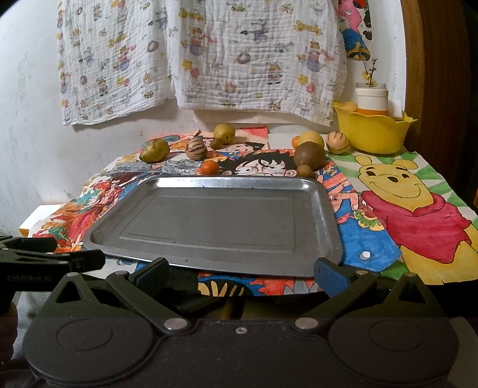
[INFO] the large brown fruit at 309,152 width (real): 5.7 cm
[INFO] camera depth of the yellow round fruit at 309,135: 42.4 cm
